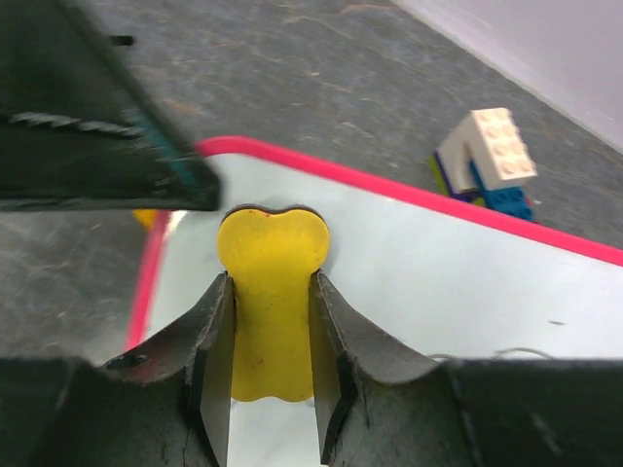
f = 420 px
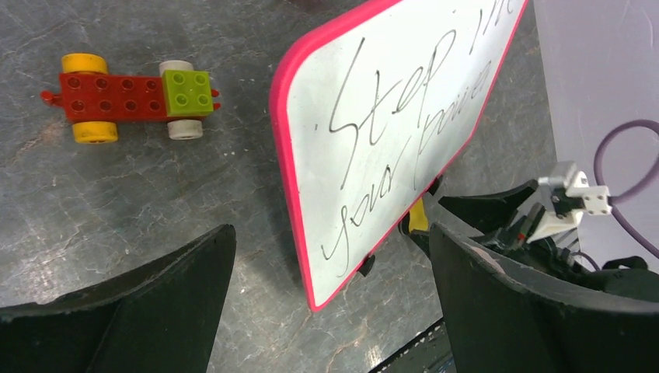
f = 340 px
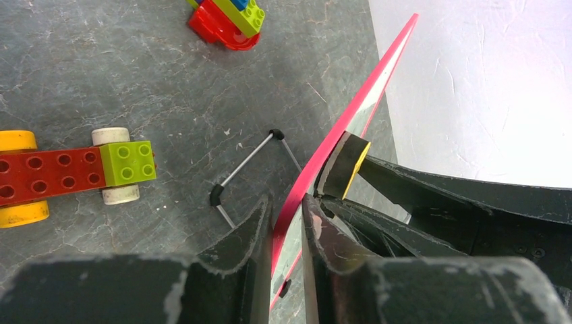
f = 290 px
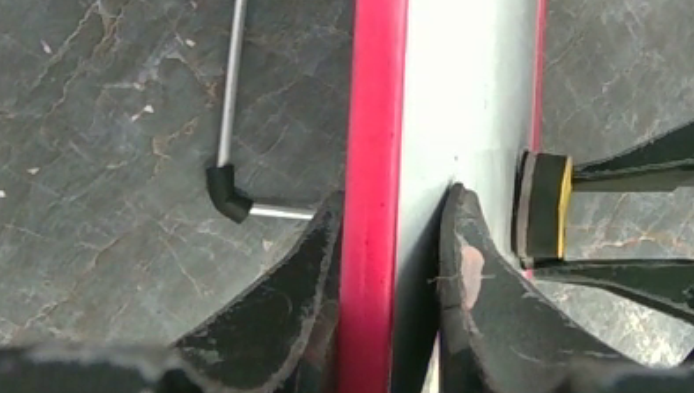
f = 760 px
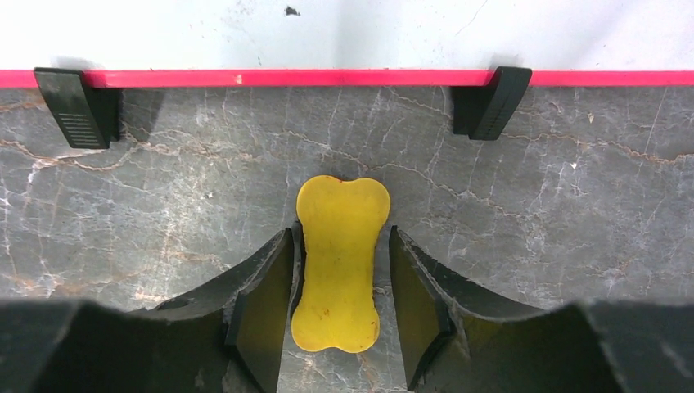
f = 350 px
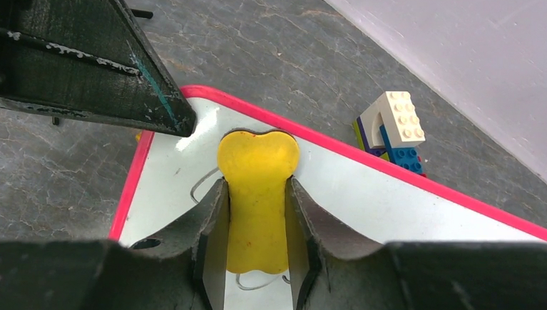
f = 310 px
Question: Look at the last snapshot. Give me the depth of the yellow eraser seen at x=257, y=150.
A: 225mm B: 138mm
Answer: B

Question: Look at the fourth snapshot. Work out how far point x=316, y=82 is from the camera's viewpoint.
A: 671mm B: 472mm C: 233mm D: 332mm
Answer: D

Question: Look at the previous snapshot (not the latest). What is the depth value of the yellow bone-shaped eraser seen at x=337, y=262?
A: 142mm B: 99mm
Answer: A

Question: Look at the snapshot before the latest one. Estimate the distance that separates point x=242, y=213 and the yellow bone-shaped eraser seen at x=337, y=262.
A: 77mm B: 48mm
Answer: B

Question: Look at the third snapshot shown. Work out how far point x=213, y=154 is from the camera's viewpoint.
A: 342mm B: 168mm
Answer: A

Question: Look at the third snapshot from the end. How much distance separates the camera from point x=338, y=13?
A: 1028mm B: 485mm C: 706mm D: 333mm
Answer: D

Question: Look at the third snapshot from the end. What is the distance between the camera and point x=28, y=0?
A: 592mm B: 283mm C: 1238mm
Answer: B

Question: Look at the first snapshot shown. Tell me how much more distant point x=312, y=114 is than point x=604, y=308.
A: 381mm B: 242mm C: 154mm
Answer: B

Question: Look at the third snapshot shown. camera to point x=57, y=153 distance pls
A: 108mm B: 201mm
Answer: B

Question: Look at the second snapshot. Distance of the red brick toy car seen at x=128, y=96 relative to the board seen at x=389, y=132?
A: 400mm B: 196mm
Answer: B

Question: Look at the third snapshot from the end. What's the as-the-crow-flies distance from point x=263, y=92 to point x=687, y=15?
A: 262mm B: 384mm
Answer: A

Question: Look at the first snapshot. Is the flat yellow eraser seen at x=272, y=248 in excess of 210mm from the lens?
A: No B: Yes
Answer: A

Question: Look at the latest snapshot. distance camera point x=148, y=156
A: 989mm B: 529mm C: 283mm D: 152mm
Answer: D

